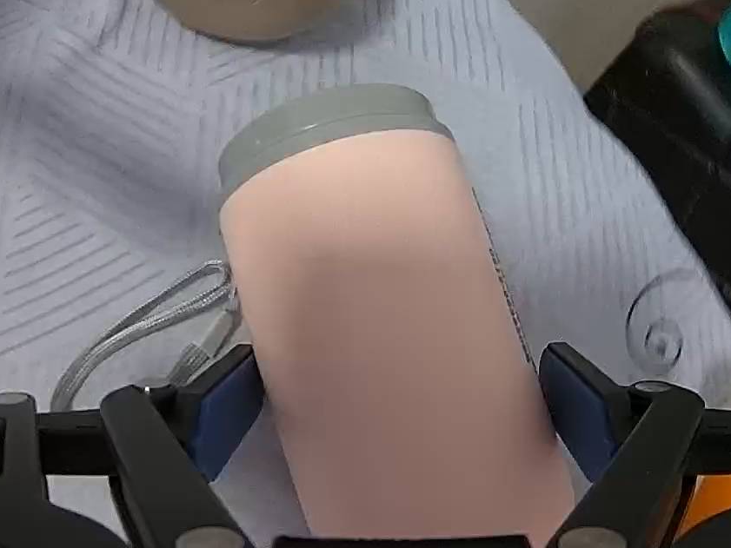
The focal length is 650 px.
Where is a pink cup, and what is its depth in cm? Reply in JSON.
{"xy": [383, 304], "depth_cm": 11.5}
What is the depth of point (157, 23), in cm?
20.9
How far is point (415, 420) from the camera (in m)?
0.109
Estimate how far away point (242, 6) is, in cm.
18.5
